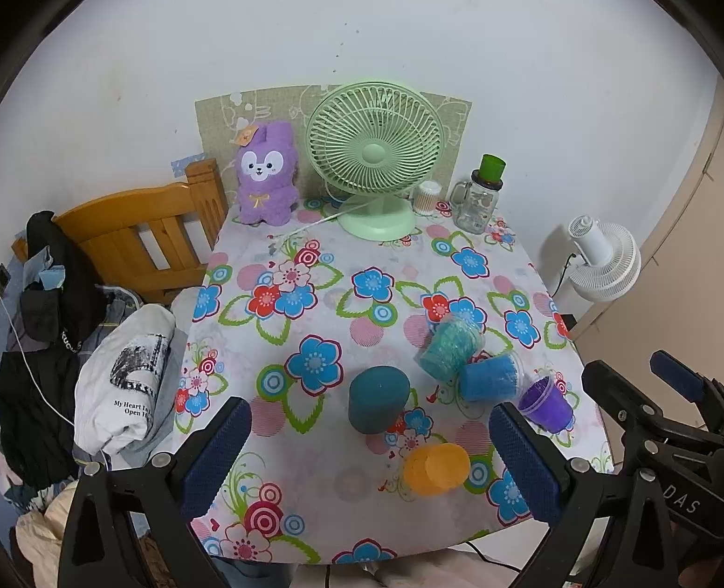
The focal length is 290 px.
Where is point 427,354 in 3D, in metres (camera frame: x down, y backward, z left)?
(0.082, -0.379, -0.089)

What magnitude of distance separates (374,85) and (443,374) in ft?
1.369

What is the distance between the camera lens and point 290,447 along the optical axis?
32.5cm

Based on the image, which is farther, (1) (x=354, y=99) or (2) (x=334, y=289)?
(2) (x=334, y=289)

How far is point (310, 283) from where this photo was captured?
501 millimetres

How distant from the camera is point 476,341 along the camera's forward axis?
0.380m

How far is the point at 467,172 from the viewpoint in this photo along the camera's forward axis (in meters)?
0.659

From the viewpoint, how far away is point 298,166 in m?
0.611

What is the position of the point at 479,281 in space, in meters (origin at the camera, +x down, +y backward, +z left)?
(-0.028, -0.536, -0.234)

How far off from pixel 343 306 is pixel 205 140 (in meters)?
0.492

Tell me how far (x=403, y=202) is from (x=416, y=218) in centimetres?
4.8

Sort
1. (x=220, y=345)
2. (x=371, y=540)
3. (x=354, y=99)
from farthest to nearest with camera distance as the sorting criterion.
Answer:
(x=220, y=345) → (x=354, y=99) → (x=371, y=540)

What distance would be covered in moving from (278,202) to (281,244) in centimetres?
9.2

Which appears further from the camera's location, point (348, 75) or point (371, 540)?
point (348, 75)

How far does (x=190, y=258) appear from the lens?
28.11 inches

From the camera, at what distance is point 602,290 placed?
0.639 meters

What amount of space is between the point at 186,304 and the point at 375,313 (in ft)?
1.704

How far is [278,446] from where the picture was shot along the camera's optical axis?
0.324 m

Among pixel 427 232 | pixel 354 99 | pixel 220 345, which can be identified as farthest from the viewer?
pixel 427 232

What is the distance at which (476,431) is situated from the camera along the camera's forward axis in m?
0.351

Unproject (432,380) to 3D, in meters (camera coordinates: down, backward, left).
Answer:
(0.127, -0.399, -0.104)

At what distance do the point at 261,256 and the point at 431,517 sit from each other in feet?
1.729

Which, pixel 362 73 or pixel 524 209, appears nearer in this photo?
pixel 362 73
